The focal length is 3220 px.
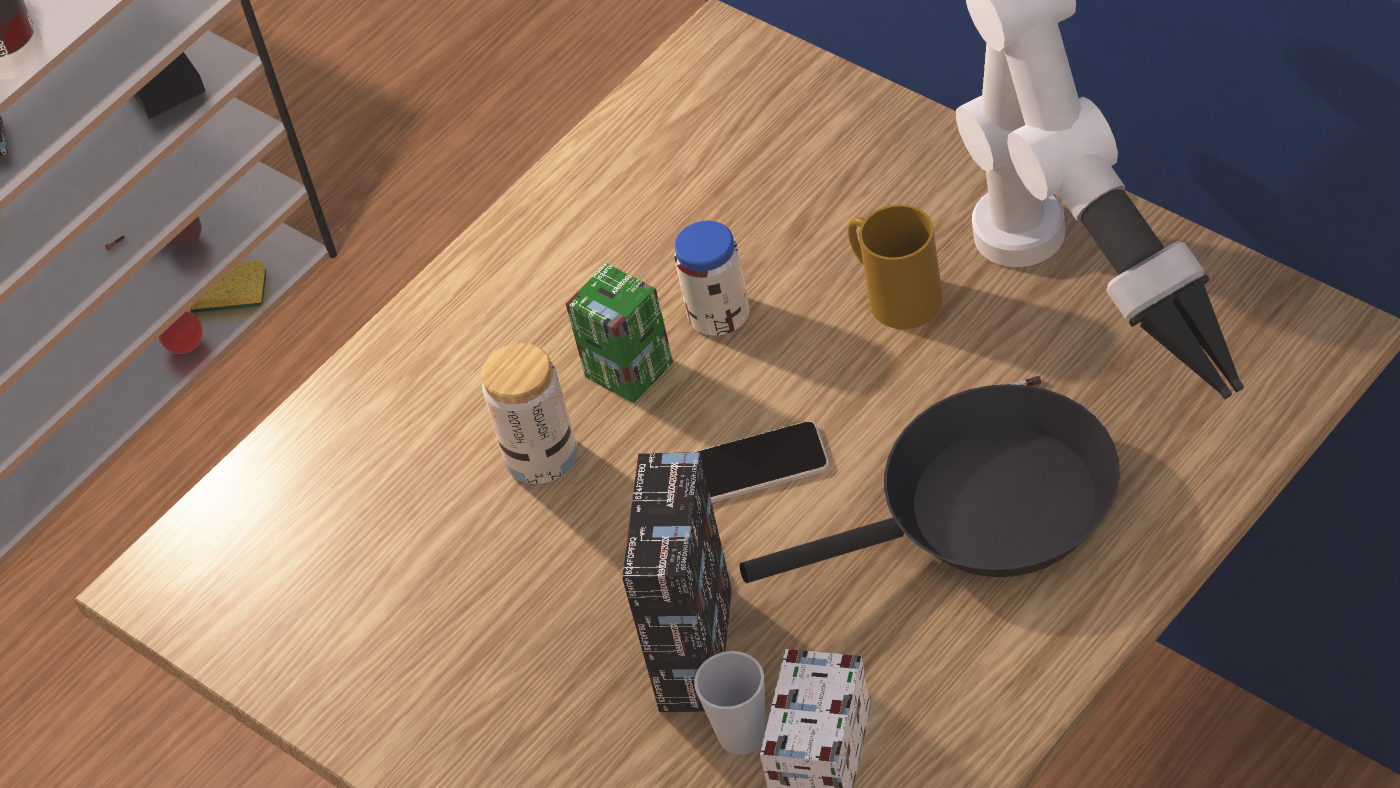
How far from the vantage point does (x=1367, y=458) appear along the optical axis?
360.7cm

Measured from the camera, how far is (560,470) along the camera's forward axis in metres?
3.406

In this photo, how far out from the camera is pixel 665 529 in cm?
306.5

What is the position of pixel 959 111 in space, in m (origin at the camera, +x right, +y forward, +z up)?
(0.274, 3.405, 0.299)

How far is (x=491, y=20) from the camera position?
5.171m

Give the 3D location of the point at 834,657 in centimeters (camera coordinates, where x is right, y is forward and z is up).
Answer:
(13.0, 311.0, -25.4)

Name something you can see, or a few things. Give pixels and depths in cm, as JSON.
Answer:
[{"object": "jar", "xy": [529, 413], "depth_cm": 332.4}, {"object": "box", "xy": [675, 575], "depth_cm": 302.8}]

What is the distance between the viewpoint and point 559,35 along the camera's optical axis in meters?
5.126

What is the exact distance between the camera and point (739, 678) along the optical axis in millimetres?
3148

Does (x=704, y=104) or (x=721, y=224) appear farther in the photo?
(x=704, y=104)

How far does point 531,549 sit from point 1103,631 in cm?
60.5

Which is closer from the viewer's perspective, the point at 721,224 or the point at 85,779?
the point at 721,224

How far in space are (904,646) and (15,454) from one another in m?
1.758

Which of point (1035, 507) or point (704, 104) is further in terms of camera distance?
point (704, 104)

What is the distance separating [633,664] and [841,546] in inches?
9.49

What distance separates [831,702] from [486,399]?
0.520 m

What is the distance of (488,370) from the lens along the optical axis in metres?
3.333

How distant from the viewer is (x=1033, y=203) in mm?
3474
